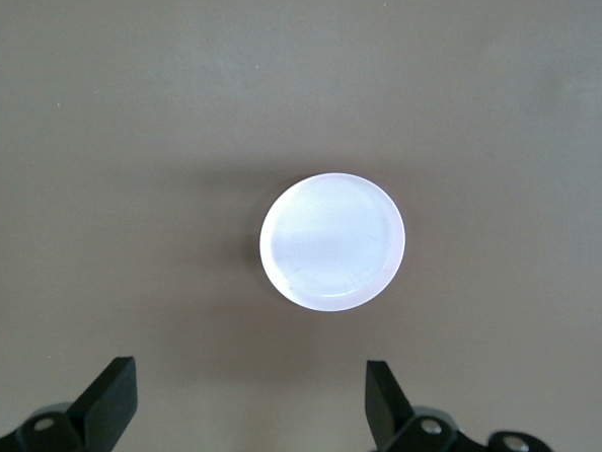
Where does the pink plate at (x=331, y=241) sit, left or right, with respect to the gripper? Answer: right
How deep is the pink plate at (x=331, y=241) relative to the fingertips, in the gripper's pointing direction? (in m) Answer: 0.351 metres
